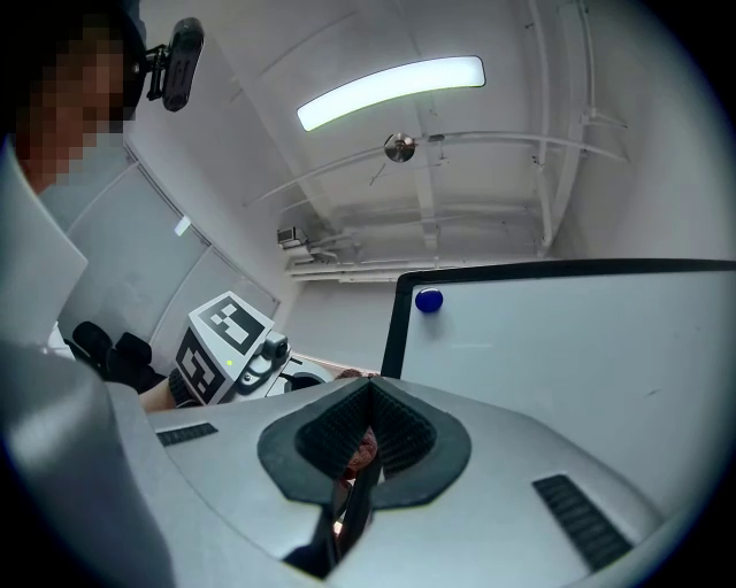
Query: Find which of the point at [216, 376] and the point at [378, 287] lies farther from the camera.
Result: the point at [378, 287]
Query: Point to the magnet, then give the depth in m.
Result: [428, 302], 0.18 metres
